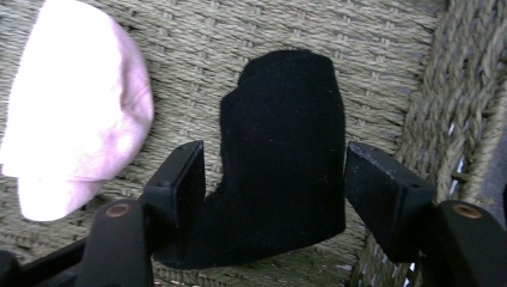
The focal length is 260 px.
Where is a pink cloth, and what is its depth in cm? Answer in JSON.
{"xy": [73, 114], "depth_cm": 11.9}
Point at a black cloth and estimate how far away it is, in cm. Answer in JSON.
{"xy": [281, 148], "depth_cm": 12.1}
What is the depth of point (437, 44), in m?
0.157
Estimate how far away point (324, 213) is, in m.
0.109
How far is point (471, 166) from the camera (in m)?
0.110
